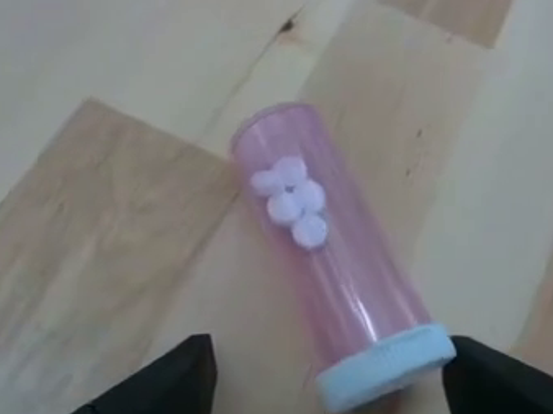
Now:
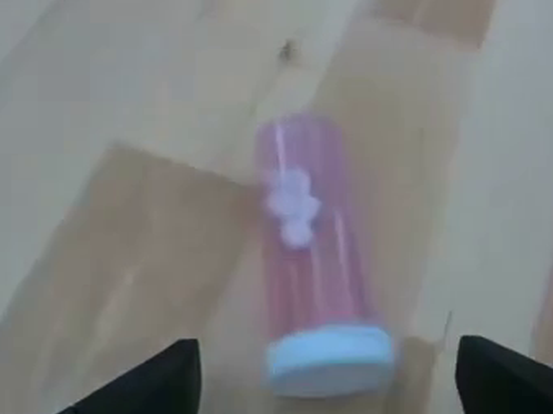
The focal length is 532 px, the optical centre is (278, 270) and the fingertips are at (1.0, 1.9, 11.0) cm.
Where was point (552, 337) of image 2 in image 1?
[532, 357]
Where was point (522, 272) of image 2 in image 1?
[510, 286]
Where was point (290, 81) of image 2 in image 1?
[287, 57]
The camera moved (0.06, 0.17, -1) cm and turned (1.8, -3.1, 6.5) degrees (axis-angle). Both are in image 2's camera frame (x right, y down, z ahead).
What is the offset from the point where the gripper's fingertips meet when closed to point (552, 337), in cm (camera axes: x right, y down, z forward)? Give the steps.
Match in image 1: (532, 357)
Lens distortion: small
Corrected for the turn = (532, 357) rotated by (-1.8, 3.1, -6.5) degrees = (579, 345)
Parallax in x = 579 - 552 = 27 px
Pixels from centre = 579 - 278 = 301 px
Depth = (focal length × move right - pixels from centre × move ahead) / parallax = (532 × 0.06 - 301 × (-1)) / 27 = (31.92 - (-301)) / 27 = 332.92 / 27 = 12.3 cm
Right of the camera = (x - centre x) × depth / focal length = (552 - 278) × 12.3 / 532 = 6.3 cm
Down from the camera = (y - centre y) × depth / focal length = (337 - 270) × 12.3 / 532 = 1.5 cm
From the fingertips = (right, down, depth) - fingertips = (6.3, 1.5, 12.3) - (1.0, 1.9, 11.0) = (5.3, -0.4, 1.3) cm
Would closing now pinch that exact spot? no
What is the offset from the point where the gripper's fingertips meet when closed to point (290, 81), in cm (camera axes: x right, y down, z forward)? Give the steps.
Match in image 1: (287, 57)
Lens distortion: small
Corrected for the turn = (287, 57) rotated by (-1.8, 3.1, -6.5) degrees = (293, 75)
Parallax in y = 75 - 81 = -6 px, too small to triangulate
Estimated depth ≈ 16.5 cm
Right of the camera = (x - centre x) × depth / focal length = (290 - 278) × 16.5 / 532 = 0.4 cm
Down from the camera = (y - centre y) × depth / focal length = (81 - 270) × 16.5 / 532 = -5.9 cm
From the fingertips = (right, down, depth) - fingertips = (0.4, -5.9, 16.5) - (1.0, 1.9, 11.0) = (-0.6, -7.8, 5.5) cm
Would closing now pinch that exact spot? no
